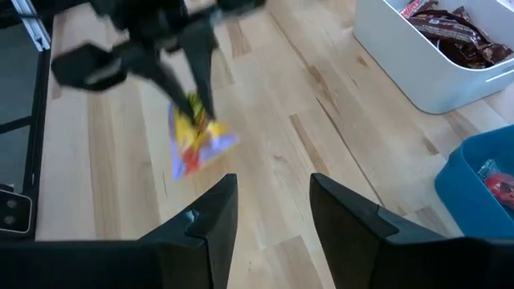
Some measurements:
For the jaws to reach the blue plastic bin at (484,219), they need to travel 7 in right, 3 in down and 3 in forward.
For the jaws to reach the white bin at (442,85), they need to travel 7 in right, 1 in up and 7 in forward.
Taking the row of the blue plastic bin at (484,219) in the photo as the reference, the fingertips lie above it.
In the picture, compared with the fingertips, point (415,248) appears lower.
